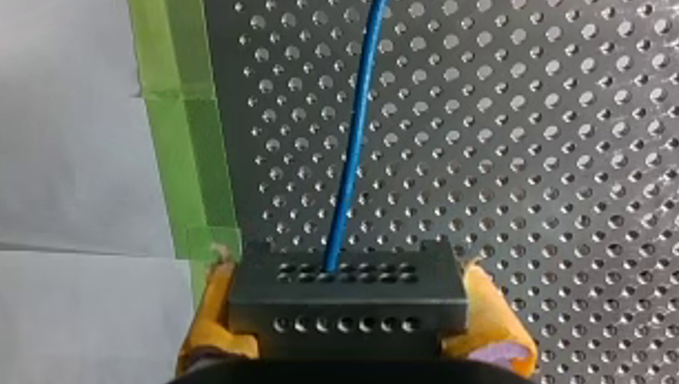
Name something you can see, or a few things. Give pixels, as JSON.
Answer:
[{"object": "connector", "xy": [347, 280]}]

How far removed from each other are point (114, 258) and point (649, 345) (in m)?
0.385

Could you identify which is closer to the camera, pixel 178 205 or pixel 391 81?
pixel 391 81

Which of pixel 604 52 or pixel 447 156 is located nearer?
pixel 604 52

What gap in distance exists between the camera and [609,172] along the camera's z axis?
42.2cm

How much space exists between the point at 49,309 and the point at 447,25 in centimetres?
37.3

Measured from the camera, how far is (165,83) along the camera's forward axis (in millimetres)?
445

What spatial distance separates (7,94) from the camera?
0.468 metres

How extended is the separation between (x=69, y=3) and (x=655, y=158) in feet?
1.270

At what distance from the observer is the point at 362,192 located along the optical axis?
0.451 m

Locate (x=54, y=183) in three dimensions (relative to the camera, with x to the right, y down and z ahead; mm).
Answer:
(-207, -6, 487)

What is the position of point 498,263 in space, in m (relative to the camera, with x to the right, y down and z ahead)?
(0.108, 0.048, 0.454)

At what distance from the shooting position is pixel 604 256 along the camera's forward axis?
0.441m

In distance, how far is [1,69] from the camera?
1.517 ft

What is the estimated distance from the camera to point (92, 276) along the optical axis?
509 mm

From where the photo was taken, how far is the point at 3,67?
462mm

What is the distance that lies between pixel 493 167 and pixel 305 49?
14.3cm

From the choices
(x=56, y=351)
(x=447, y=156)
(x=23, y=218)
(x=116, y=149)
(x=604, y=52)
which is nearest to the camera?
(x=604, y=52)
